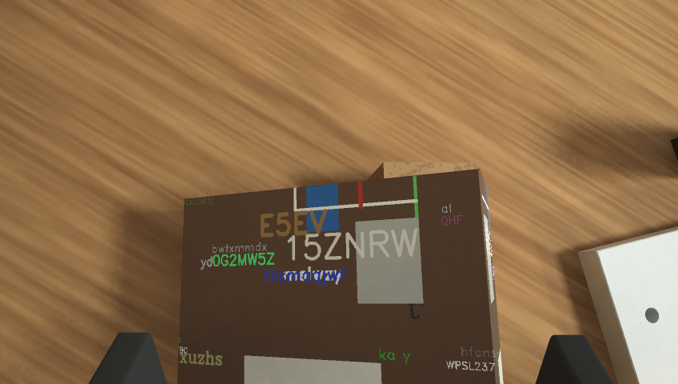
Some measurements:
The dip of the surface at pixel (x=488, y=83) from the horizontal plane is 0 degrees.
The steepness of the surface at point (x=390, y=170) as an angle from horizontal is 0 degrees.
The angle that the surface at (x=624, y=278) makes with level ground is 0 degrees.
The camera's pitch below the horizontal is 77 degrees.
